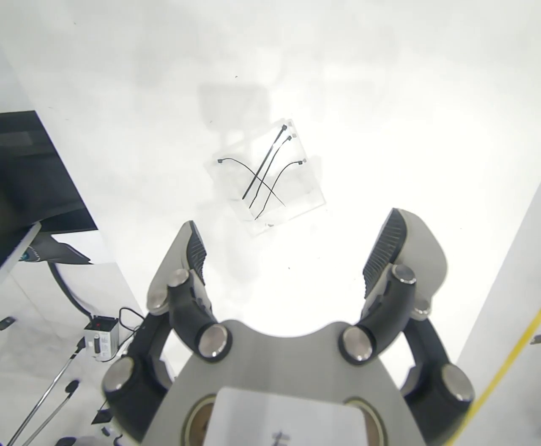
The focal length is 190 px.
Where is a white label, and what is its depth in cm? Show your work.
Pixel: (245, 417)
Edges: (211, 416), (363, 416)
Span in the image = 363 - 211 = 152 px
True span ≈ 3.6 cm
Depth = focal length × true span / span in the image = 190 × 3.6 / 152 = 4.5 cm
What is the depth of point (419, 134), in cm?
22.2
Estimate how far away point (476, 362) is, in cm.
164.3
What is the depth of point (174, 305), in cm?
7.3
